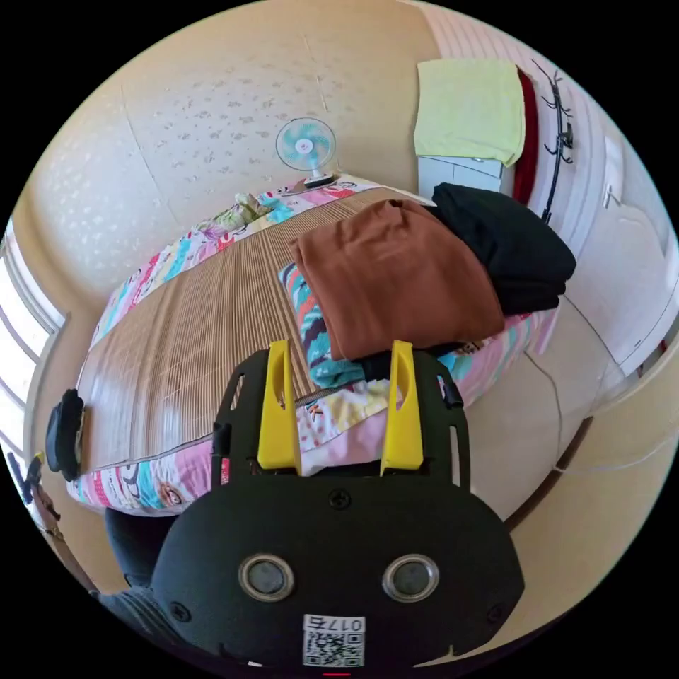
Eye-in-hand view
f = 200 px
Operator: Distance from the patterned cloth at (x=315, y=332) to the surface at (x=348, y=438)? No need to be exact.
Robot: Roughly 18 cm.
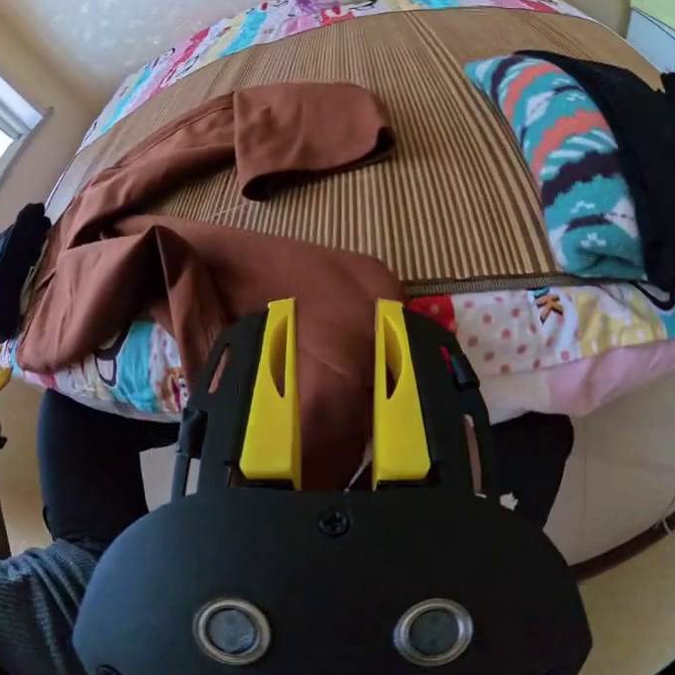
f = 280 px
Operator: Distance from the mat at (x=441, y=152) to the striped teal pillow at (x=564, y=163)? No need to be exact.
Robot: Roughly 17 cm.
